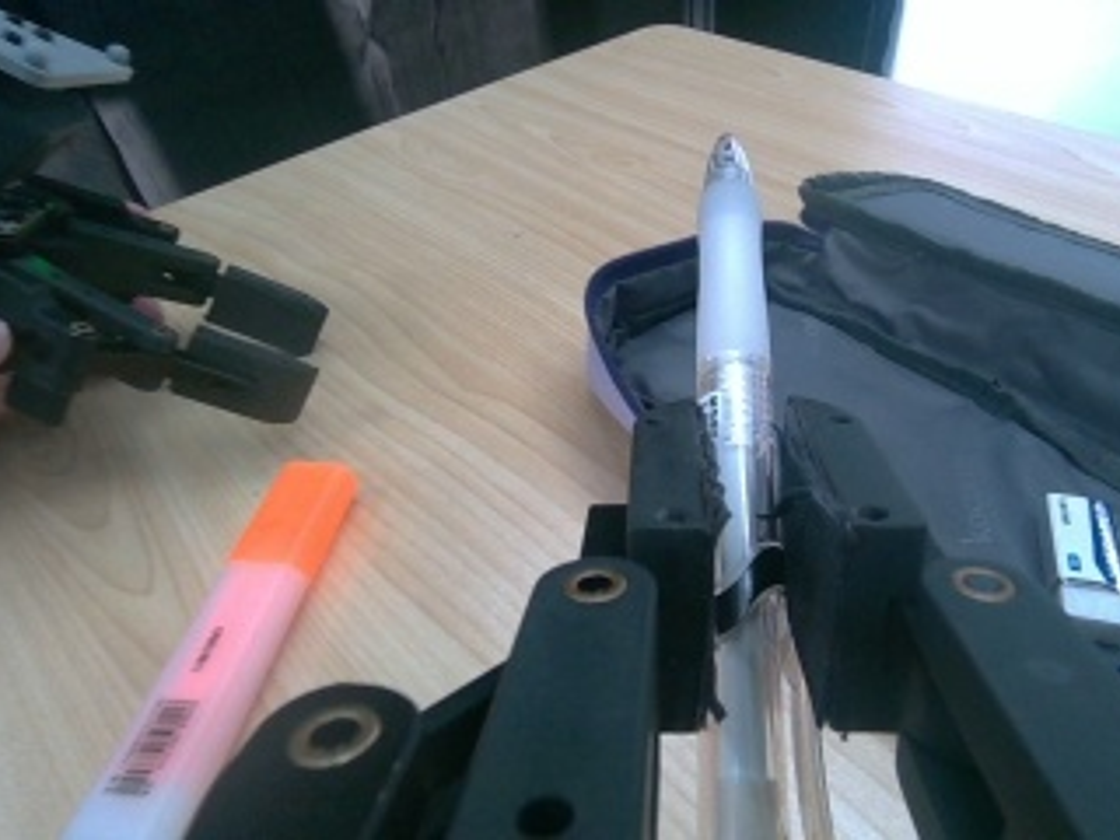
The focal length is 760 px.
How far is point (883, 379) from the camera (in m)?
0.28
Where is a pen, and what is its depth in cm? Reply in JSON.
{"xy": [169, 757], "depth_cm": 18.0}
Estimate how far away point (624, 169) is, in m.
0.43
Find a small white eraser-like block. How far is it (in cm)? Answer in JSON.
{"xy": [1093, 600], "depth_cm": 19.7}
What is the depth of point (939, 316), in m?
0.29
